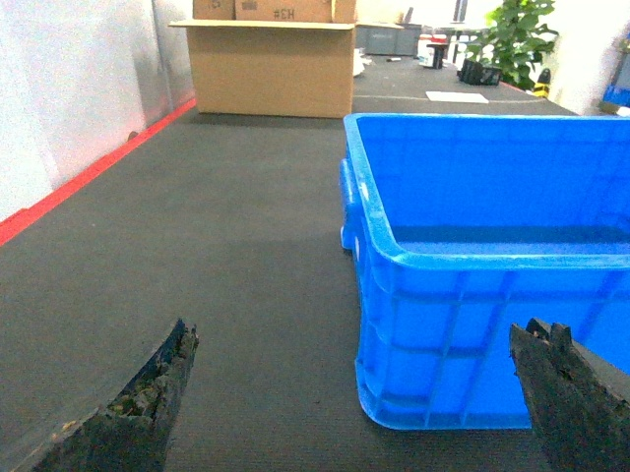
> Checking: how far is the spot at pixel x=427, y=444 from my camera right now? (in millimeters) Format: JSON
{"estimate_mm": 311}
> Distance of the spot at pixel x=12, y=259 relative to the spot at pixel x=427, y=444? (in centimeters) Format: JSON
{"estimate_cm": 55.3}
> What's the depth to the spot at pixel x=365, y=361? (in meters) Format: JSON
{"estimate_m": 0.332}
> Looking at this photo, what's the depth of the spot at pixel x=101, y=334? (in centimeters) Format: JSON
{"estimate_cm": 40.6}
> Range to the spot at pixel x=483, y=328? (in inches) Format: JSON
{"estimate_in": 10.2}
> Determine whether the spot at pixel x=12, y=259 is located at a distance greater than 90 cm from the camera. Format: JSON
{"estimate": false}
